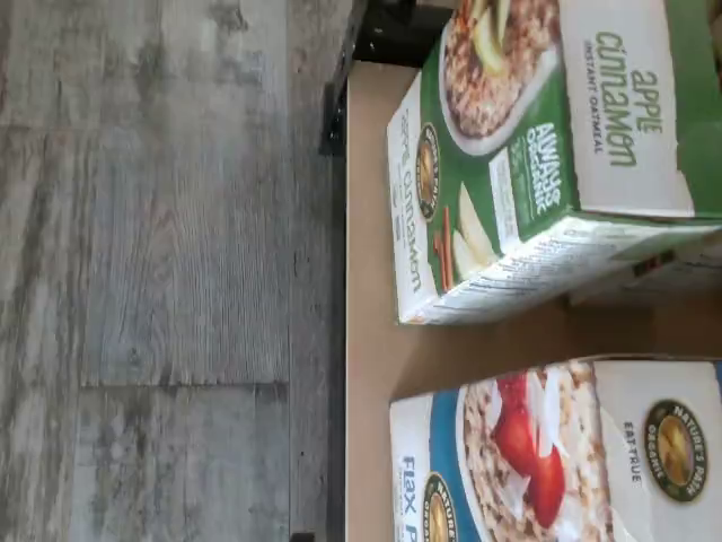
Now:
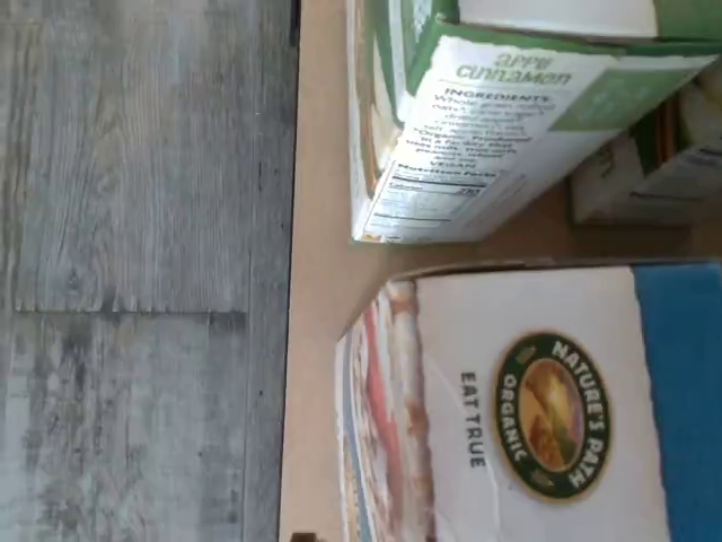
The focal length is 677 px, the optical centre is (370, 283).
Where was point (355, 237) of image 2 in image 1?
[403, 320]
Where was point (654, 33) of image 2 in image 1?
[693, 215]
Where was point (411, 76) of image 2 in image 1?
[527, 231]
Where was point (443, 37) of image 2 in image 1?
[567, 217]
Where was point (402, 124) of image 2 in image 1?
[502, 255]
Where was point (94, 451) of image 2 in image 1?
[155, 511]
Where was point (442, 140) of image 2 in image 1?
[527, 265]
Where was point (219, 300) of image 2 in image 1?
[263, 373]
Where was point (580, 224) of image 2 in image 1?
[573, 306]
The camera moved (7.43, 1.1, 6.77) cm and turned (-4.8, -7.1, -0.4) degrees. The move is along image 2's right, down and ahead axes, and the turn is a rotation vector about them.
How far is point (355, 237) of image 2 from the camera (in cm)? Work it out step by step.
In image 1: (403, 320)
Lens distortion: small
With the camera's turn undone = (403, 320) rotated by (4.8, 7.1, 0.4) degrees = (488, 264)
Parallax in x = 488 − 355 = 133 px
Pixels from centre = 488 − 370 = 118 px
Depth = (focal length × move right − pixels from centre × move ahead) / parallax = (677 × 7.43 − 118 × 6.77) / 133 = (5030.11 − 798.86) / 133 = 4231.25 / 133 = 31.8 cm
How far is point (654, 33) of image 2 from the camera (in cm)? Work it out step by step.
In image 1: (693, 215)
Lens distortion: small
With the camera's turn undone = (693, 215) rotated by (4.8, 7.1, 0.4) degrees = (809, 153)
Parallax in x = 809 − 654 = 155 px
Pixels from centre = 809 − 370 = 439 px
Depth = (focal length × move right − pixels from centre × move ahead) / parallax = (677 × 7.43 − 439 × 6.77) / 155 = (5030.11 − 2972.03) / 155 = 2058.08 / 155 = 13.3 cm
